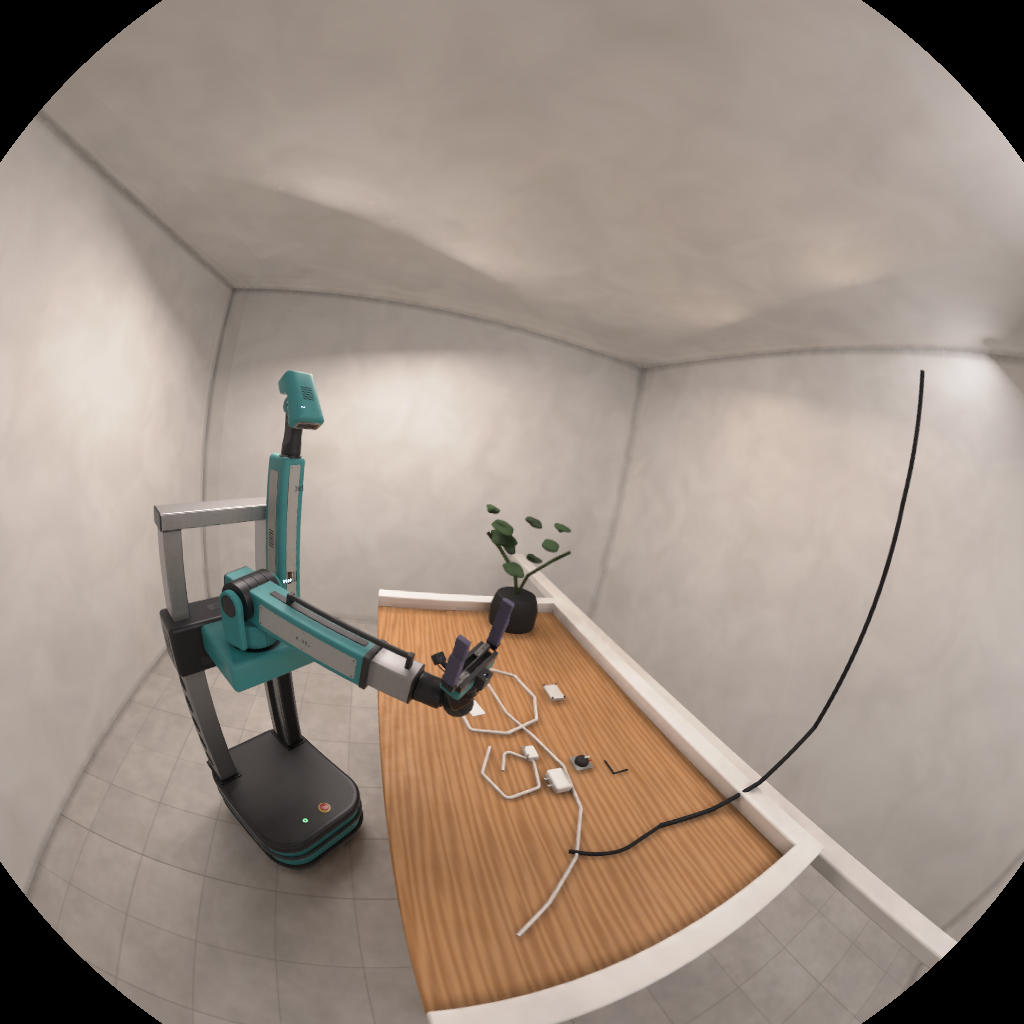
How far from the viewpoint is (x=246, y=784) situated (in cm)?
88.4

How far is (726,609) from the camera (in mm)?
2082

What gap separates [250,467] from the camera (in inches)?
91.96

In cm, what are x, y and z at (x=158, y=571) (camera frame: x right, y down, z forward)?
(-227.0, 38.2, 161.4)

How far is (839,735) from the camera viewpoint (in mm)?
1130

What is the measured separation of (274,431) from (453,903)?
2.868 metres

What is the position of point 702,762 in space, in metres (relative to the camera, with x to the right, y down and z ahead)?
(0.600, 0.789, 0.885)

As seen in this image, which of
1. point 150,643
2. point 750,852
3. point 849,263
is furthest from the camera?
point 150,643

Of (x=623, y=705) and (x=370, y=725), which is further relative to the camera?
(x=370, y=725)

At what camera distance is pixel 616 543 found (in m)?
3.348

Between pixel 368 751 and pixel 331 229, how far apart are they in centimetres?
262.9

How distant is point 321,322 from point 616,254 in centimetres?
210.6

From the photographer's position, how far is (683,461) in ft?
8.604

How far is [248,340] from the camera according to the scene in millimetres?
2108

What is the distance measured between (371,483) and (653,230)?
2.421 m

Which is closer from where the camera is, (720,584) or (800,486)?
(800,486)

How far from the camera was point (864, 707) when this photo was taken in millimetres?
1054

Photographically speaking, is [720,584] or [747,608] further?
[720,584]

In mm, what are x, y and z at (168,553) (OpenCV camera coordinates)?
(-918, 111, 695)

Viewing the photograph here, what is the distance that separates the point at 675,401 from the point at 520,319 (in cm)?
138.5

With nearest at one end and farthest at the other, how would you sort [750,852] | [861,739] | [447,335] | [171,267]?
[750,852] → [861,739] → [171,267] → [447,335]

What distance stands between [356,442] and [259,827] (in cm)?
244.6

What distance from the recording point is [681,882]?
49.5cm
